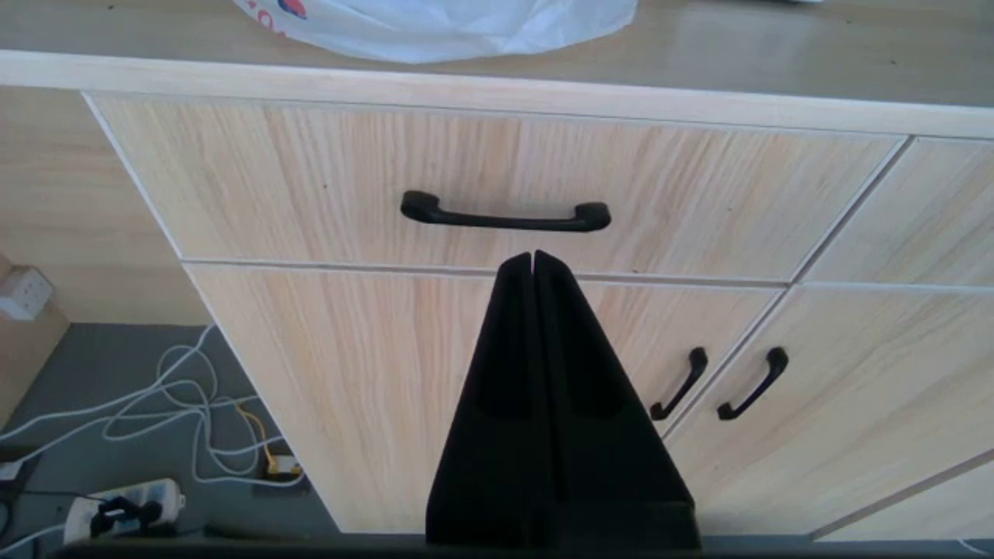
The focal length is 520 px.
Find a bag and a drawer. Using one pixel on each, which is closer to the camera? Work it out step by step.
Bag: at (412, 31), depth ≈ 23.2 cm
Drawer: at (277, 179), depth ≈ 26.5 cm
Depths: 23.2 < 26.5
Closer: bag
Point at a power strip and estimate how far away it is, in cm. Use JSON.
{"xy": [152, 491], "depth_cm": 97.2}
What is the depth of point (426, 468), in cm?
62.9
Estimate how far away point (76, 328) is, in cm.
118.7
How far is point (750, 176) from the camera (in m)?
0.269
